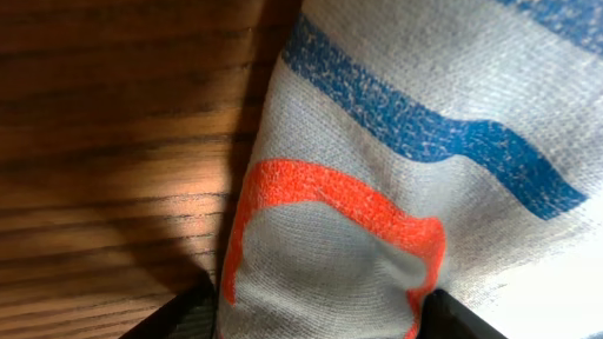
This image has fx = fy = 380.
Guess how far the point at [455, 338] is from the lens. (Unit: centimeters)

7.2 cm

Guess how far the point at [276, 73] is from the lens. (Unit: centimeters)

6.4 cm

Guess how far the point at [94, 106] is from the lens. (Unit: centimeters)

6.6 cm

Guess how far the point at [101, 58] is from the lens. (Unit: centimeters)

6.3 cm

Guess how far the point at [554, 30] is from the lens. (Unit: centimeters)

5.2 cm

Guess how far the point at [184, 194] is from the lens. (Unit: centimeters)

8.0 cm

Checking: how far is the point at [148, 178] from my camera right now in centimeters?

7.6 cm

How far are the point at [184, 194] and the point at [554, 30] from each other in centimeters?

7.0 cm

